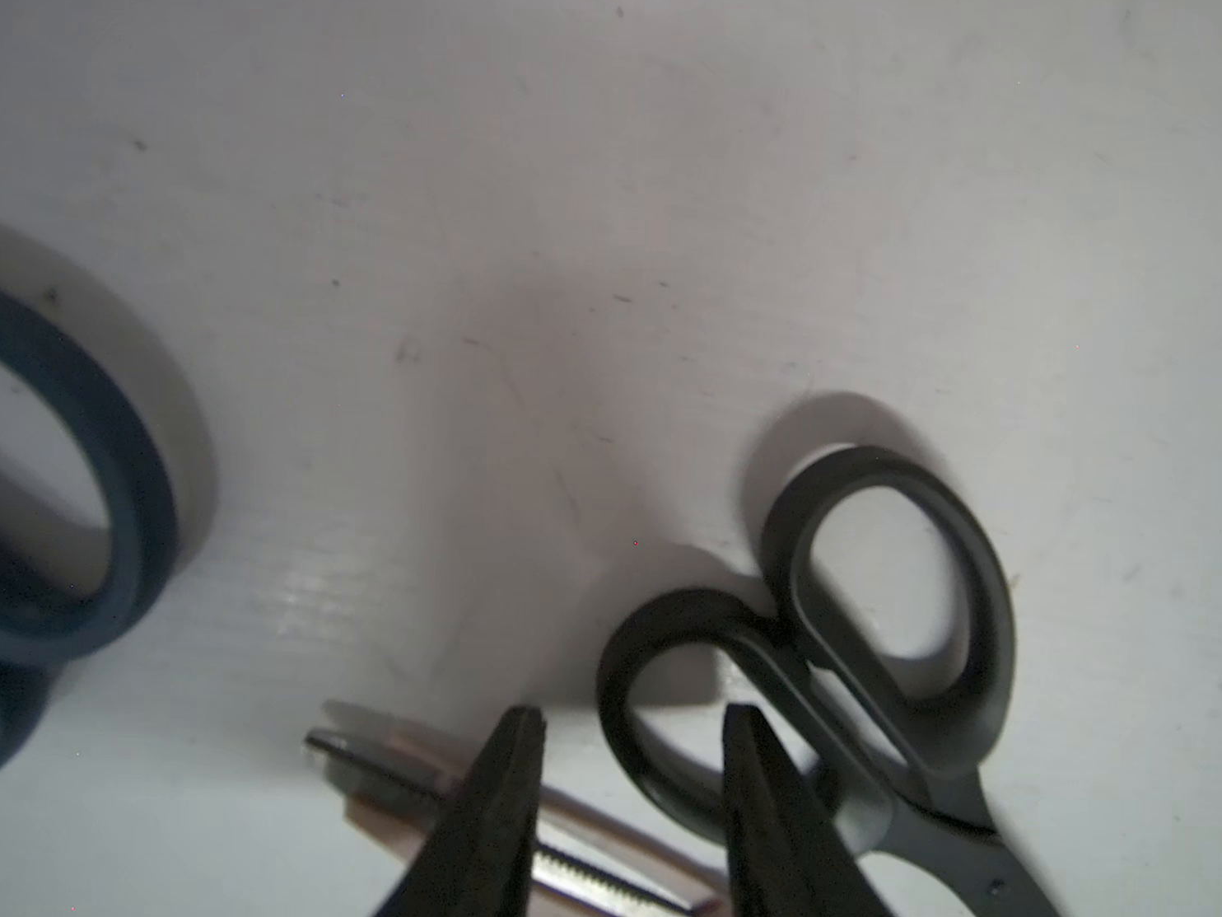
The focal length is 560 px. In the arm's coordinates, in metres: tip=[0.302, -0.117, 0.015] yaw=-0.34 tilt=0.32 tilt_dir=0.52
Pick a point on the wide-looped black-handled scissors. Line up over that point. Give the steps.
Wide-looped black-handled scissors: at (921, 817)
Spot straight below the gripper: (634, 720)
Gap right in the image ~ 0.056 m
Gap up in the image ~ -0.028 m
Image right, in the arm's axes = (cos(yaw), sin(yaw)) = (cos(-0.34), sin(-0.34)) = (0.943, -0.333)
Image up, in the arm's axes = (-sin(yaw), cos(yaw)) = (0.333, 0.943)
Move = gap right * image right + gap up * image up = 0.056 * (0.943, -0.333) + (-0.028) * (0.333, 0.943) = (0.043, -0.045) m
New position = tip + move = (0.302, -0.117) + (0.043, -0.045) = (0.345, -0.162) m
Length of the move = sqrt(0.043**2 + (-0.045)**2) = 0.062 m
Lined up to begin with (within 0.02 m)? 0.062 >= 0.02, so no
